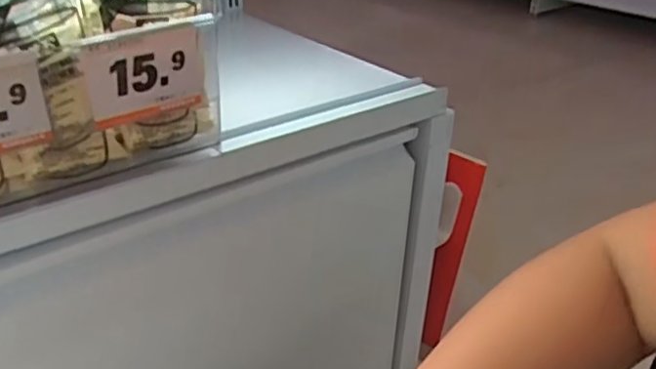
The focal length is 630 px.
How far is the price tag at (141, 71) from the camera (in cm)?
43.0
